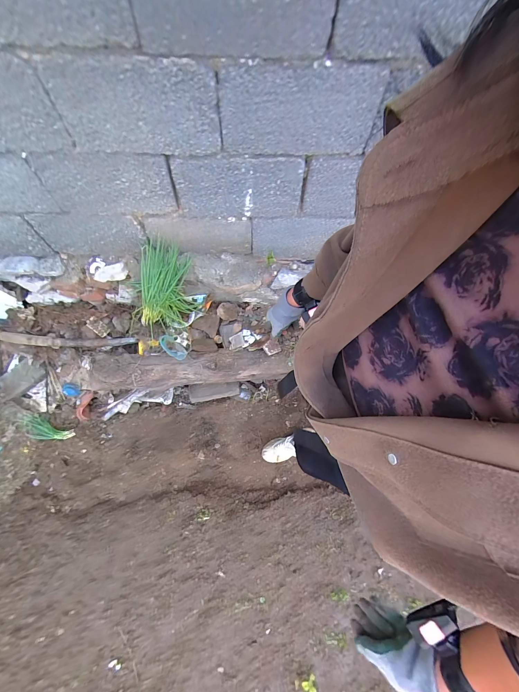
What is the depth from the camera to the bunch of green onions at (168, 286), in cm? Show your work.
Opposite edges: (159, 239), (169, 327)
Physical size parallel to the image plane: about 35.6 cm
Size in the image = sqrt((169 - 159)^2 + (327 - 239)^2) = 89 px
Focal length: about 260 px
Depth = focal length * physical size / size in the image = 260 * 35.6 / 89 = 104.0 cm
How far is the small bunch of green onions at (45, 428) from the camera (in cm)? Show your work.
Opposite edges: (24, 415), (72, 438)
Physical size parallel to the image plane: about 26.1 cm
Size in the image = sqrt((72 - 24)^2 + (438 - 415)^2) = 53 px
Depth = focal length * physical size / size in the image = 260 * 26.1 / 53 = 128.0 cm
